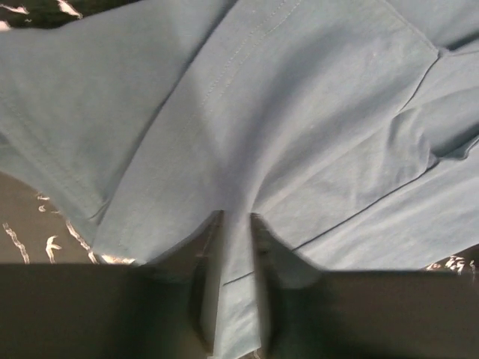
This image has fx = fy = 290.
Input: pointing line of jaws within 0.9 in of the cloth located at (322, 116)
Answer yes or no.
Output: No.
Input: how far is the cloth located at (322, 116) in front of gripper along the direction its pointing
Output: 70 mm more.
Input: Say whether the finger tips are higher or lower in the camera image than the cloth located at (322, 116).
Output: In the camera image, the finger tips appear lower than the cloth located at (322, 116).
